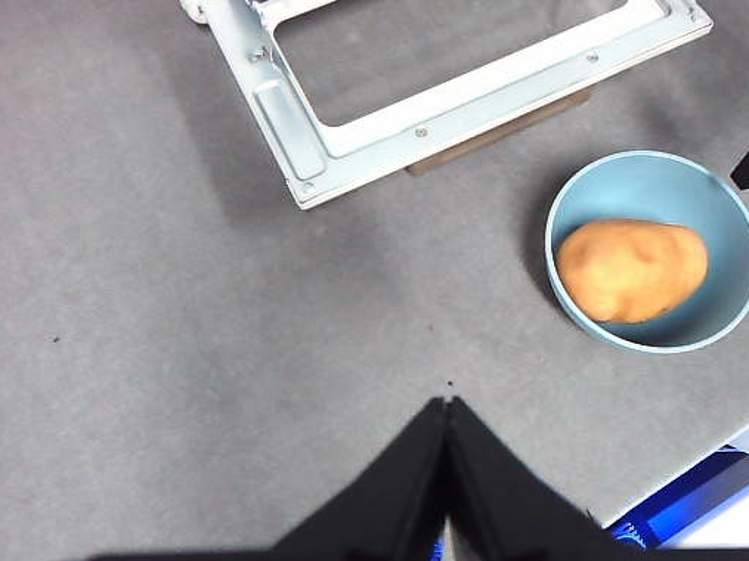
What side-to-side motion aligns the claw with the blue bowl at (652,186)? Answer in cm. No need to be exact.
12cm right
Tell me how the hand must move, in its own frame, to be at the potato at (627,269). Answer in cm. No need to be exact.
10cm right, 5cm down, 24cm forward
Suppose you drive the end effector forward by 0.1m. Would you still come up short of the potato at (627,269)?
yes
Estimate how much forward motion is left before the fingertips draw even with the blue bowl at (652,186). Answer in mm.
299mm
